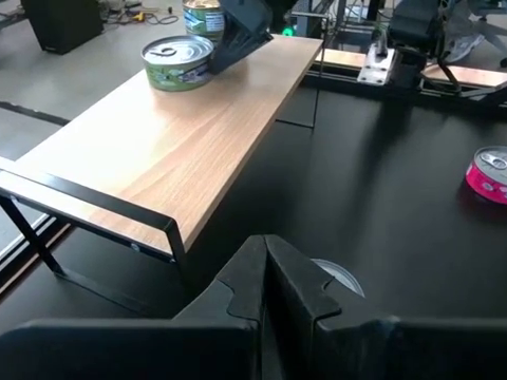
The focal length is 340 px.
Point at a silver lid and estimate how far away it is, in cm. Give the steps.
Position in the image: (177, 61)
Opposite edges: (141, 53), (213, 45)
Size in the image = √((213 − 141)² + (53 − 45)²) = 72 px
True size ≈ 8.6 cm
Distance from the camera = focal length × true size ÷ size in the image = 340 × 8.6 ÷ 72 = 40.6 cm
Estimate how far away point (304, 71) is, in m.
0.429
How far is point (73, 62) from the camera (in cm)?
283.7
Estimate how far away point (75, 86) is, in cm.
255.5
